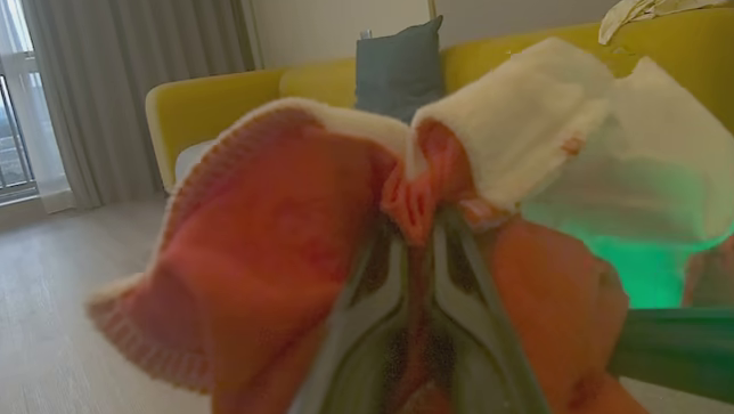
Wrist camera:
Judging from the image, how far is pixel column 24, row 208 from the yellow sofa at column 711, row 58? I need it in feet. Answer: About 11.4 ft.
